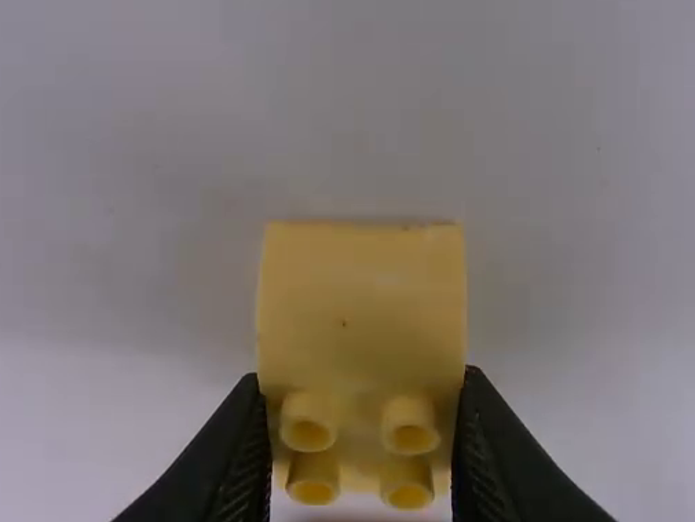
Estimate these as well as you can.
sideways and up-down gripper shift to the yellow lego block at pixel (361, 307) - 0.0cm to the right, 2.1cm up
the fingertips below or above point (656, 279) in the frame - below
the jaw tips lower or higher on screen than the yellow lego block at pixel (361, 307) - lower
